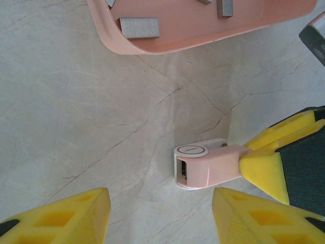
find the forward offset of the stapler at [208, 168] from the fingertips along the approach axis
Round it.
4 cm
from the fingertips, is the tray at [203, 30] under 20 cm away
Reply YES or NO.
YES
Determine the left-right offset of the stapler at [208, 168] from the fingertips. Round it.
3 cm to the right
